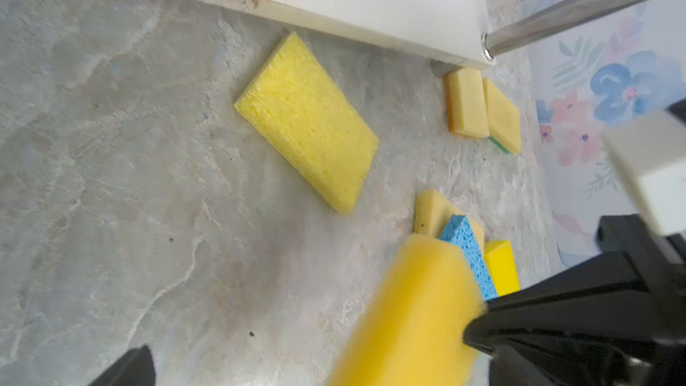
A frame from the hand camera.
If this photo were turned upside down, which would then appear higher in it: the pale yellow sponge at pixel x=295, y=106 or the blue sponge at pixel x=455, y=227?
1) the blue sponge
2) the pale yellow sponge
1) the blue sponge
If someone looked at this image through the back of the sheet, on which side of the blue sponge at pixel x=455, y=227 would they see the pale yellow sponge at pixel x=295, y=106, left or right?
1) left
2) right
2) right
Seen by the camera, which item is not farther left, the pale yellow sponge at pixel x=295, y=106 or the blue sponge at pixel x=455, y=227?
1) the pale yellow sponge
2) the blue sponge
2) the blue sponge
